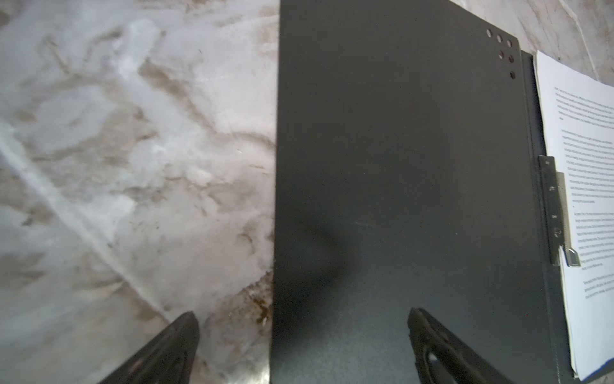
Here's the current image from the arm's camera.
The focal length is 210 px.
What is the Euclidean distance from the gripper fingertips to the folder at pixel <398, 133>?
Answer: Around 12.4 centimetres.
